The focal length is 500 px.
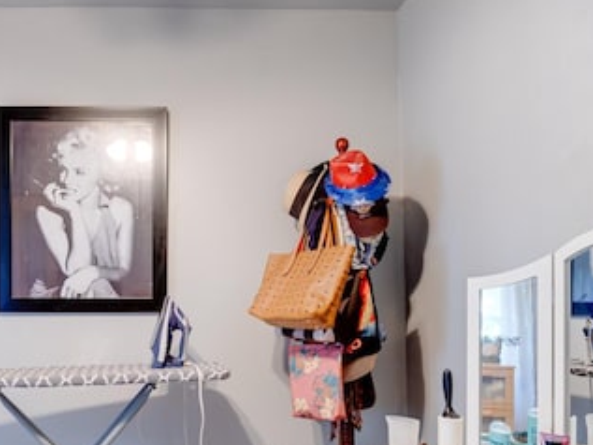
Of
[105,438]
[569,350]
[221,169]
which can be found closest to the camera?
[569,350]

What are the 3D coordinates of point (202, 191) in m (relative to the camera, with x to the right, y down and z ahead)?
(-0.42, -0.13, 2.14)

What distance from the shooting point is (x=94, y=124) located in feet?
6.73

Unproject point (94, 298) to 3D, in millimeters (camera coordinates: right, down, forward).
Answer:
(-854, 316, 1954)

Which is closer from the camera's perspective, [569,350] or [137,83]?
[569,350]

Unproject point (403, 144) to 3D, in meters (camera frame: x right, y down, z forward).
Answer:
(0.43, -0.32, 2.36)

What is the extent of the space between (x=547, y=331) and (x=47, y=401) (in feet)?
5.86

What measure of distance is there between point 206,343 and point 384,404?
2.67 feet

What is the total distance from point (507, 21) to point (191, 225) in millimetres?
1270

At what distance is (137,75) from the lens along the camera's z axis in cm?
215

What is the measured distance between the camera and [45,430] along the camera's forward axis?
6.04 ft

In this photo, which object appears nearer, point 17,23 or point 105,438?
point 105,438

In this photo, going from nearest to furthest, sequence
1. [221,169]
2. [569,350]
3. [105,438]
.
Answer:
[569,350] → [105,438] → [221,169]

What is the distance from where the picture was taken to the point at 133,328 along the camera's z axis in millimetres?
1986

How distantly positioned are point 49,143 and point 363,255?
1359mm

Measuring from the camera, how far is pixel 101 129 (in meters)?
2.06

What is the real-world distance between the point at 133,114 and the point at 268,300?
100 cm

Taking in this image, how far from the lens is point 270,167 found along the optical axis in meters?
2.22

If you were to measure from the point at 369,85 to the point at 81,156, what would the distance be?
129cm

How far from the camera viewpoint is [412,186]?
89.0 inches

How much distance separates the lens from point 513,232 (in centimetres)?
165

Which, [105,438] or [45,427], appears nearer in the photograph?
[105,438]

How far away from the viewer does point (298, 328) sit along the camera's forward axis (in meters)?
1.70
